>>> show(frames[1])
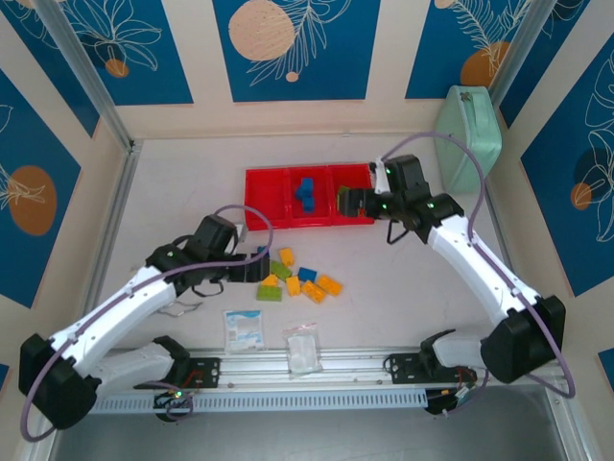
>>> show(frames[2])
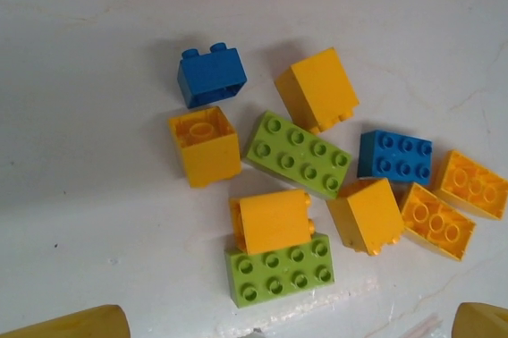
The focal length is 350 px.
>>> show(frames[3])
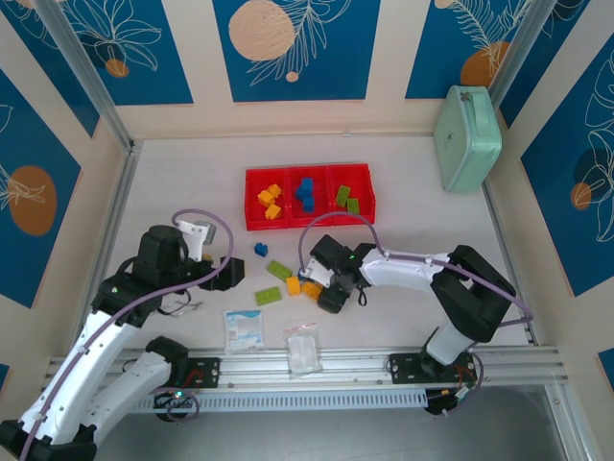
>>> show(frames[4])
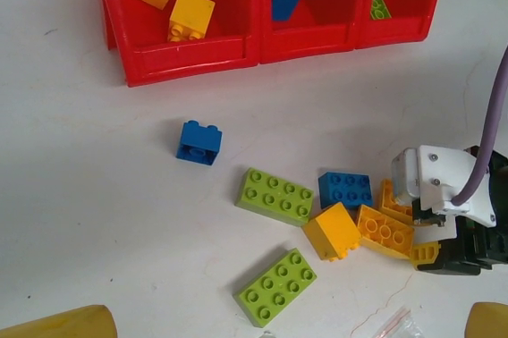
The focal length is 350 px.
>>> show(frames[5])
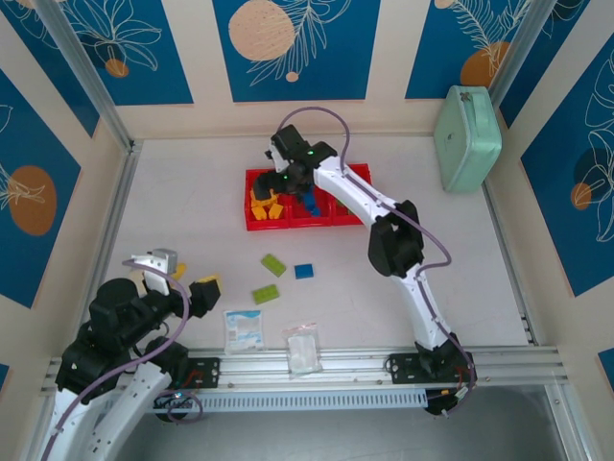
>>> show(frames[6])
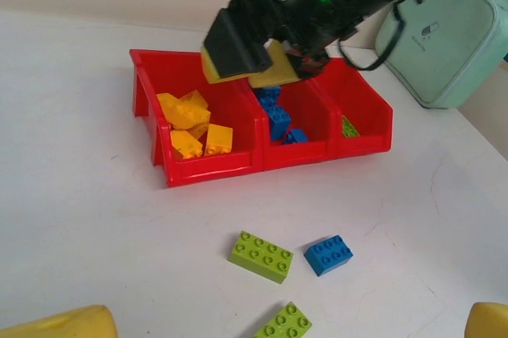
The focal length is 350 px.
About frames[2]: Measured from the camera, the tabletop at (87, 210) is 19.3 cm away.
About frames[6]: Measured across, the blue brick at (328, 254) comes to 3.5 cm.
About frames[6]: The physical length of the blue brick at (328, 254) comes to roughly 5.1 cm.
